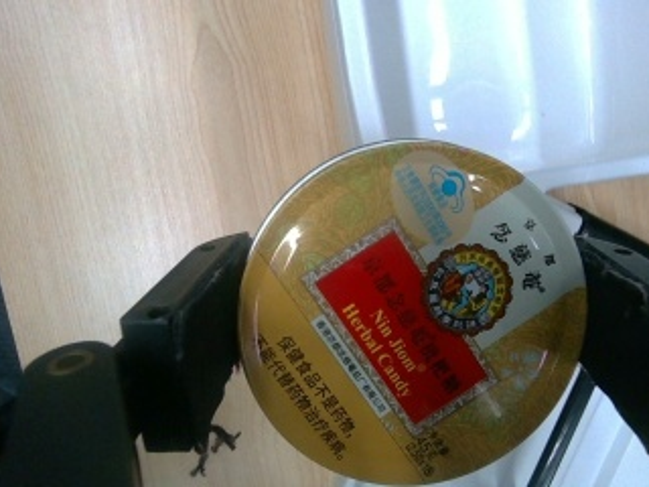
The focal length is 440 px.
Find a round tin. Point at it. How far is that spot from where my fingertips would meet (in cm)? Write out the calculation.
Where the fingertips would meet: pixel (397, 268), depth ≈ 11.2 cm
Round tin: pixel (416, 309), depth ≈ 8.2 cm
Ahead = object depth - fingertip depth = 8.2 - 11.2 = -3.0 cm
Right of the fingertips ≈ 0.1 cm
Down from the fingertips ≈ 0.6 cm
Total distance = √(ahead² + right² + down²) = √((-3.0)² + 0.1² + 0.6²) = 3.1 cm
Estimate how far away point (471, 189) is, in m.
0.080
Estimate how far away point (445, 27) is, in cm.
25.2
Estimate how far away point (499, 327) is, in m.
0.083
